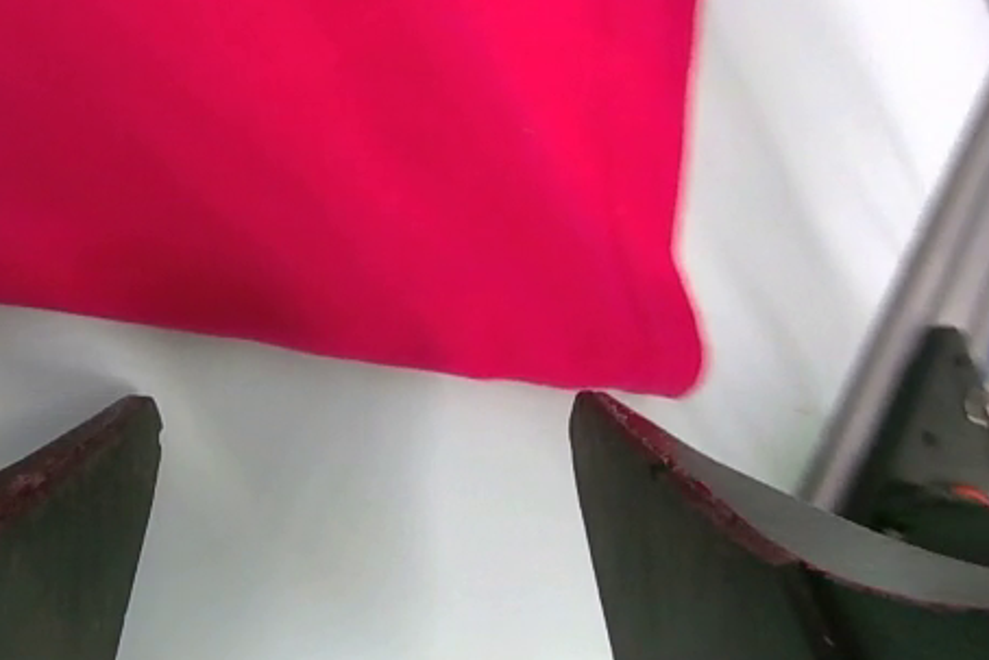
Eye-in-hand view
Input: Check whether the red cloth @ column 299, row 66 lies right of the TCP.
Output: No.
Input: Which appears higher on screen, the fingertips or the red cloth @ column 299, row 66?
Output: In the photo, the red cloth @ column 299, row 66 appears higher than the fingertips.
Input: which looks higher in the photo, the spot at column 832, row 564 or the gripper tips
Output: The gripper tips are higher in the photo.
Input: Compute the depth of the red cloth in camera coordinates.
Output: Close to 0.172 m.
